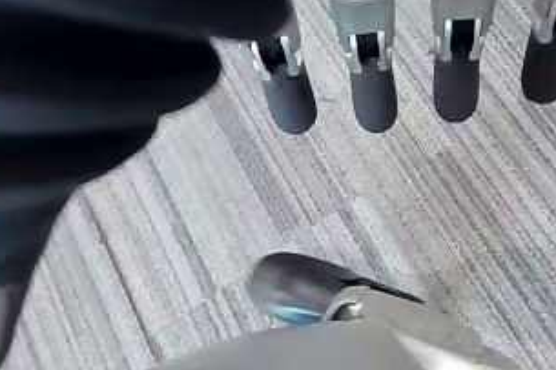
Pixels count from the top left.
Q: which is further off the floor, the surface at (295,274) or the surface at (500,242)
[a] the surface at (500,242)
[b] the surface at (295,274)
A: b
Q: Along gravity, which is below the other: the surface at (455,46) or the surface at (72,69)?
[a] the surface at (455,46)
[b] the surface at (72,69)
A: a
